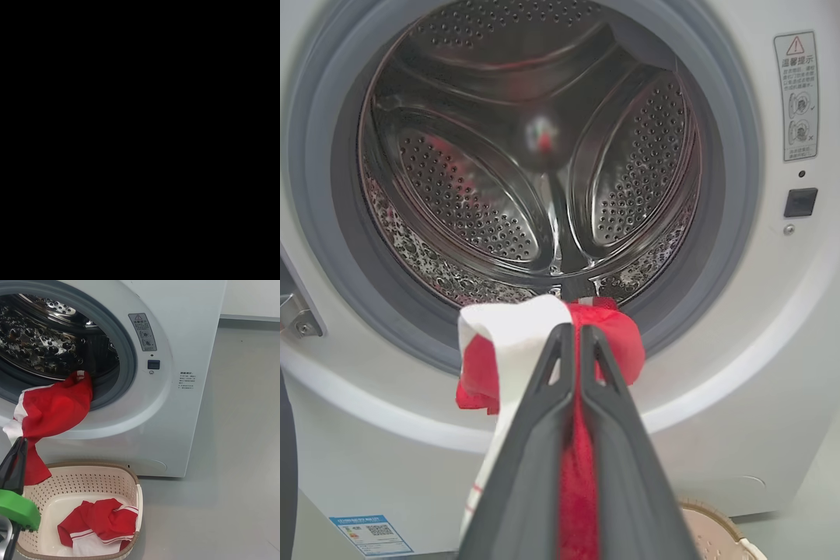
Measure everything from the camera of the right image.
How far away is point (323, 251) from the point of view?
29.5 cm

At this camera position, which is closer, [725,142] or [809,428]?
[725,142]

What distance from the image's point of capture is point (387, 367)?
357mm

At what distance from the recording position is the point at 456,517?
1.448ft

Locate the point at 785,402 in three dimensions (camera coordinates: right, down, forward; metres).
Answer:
(0.227, 0.123, 0.362)

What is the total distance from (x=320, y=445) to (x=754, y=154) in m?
0.469

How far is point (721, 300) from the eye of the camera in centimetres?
33.9

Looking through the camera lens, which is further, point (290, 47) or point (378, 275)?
point (378, 275)

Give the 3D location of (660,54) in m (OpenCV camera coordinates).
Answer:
(0.071, -0.158, 0.266)

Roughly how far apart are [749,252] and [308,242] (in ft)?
1.152

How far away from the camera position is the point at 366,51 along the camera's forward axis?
0.230 metres

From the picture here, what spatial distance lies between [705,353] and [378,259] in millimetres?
315

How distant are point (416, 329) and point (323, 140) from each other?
159 millimetres

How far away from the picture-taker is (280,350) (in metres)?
0.327

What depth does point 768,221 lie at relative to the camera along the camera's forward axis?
0.304 meters

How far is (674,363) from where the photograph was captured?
369mm

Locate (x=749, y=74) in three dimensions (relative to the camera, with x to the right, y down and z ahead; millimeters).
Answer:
(130, -140, 255)

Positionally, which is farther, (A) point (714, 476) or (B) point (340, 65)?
(A) point (714, 476)

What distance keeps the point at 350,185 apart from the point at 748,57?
30.1 centimetres

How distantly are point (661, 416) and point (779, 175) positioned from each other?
0.820 feet

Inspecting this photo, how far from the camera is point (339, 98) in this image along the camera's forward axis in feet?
0.796
